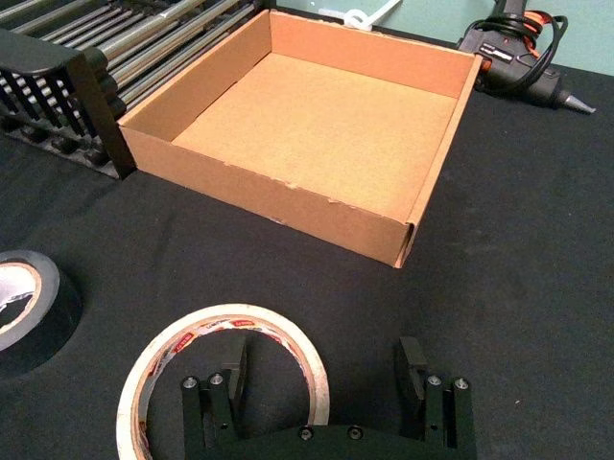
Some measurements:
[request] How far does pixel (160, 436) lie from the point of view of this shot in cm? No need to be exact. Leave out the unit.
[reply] 16
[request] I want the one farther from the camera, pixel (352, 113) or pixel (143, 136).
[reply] pixel (352, 113)
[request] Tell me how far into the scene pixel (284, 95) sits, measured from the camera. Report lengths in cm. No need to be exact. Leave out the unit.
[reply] 33
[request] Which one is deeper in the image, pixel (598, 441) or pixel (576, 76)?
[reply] pixel (576, 76)
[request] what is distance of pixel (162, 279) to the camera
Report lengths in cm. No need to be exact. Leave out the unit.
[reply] 21
